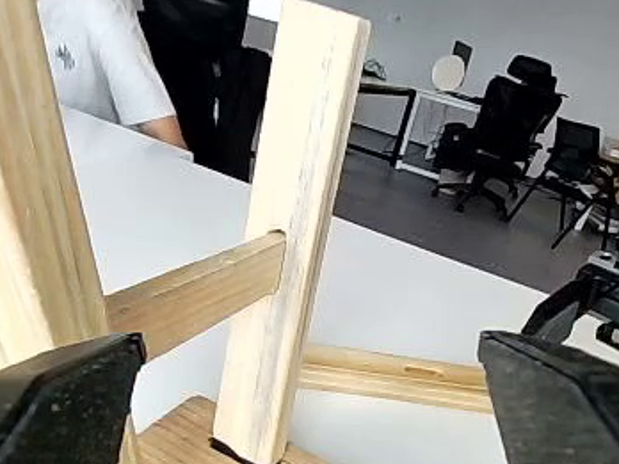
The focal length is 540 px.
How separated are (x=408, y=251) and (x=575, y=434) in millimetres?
601

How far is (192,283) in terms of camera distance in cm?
17.8

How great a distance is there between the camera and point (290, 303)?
0.783ft

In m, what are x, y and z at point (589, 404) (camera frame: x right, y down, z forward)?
(0.034, 0.021, 0.065)

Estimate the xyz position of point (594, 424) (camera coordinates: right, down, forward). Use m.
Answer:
(0.034, 0.023, 0.062)

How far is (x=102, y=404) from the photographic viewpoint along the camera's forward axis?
0.262ft

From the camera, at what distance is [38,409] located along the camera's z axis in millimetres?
64

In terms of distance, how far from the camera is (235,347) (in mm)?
248

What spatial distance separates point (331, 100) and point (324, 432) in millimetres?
204

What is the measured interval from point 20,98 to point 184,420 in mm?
208

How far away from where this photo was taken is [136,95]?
1.046 meters

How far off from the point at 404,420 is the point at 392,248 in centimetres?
32.7

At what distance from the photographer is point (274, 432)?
0.251 meters

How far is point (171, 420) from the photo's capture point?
0.268 metres

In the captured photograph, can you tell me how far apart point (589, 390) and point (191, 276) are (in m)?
0.134

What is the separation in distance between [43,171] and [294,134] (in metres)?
0.134

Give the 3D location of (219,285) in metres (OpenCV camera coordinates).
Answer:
(-0.033, 0.019, 0.193)

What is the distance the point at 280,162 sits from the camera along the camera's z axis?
235 mm
